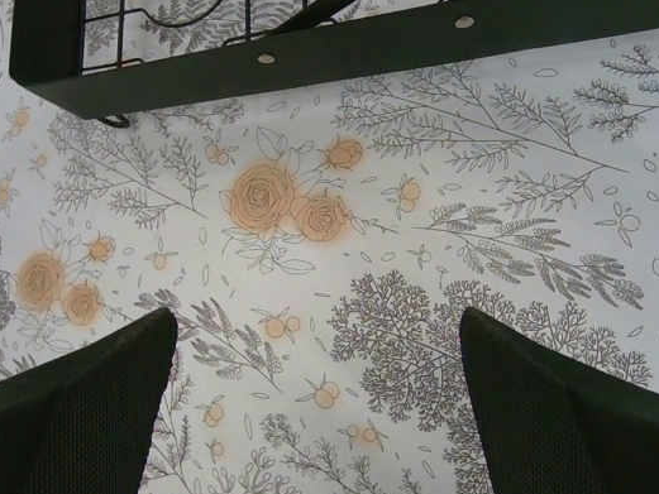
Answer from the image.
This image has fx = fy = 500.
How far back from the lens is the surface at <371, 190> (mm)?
The z-distance from the camera to the surface at <371, 190> is 277mm.

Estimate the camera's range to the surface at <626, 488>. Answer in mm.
From the viewpoint of this photo, the surface at <626, 488> is 67mm away.

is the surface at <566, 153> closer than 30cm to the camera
yes

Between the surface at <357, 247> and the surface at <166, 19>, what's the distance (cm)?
The distance of the surface at <357, 247> from the surface at <166, 19> is about 21.4cm.

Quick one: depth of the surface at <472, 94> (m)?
The depth of the surface at <472, 94> is 0.270m.

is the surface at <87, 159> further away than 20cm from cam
yes

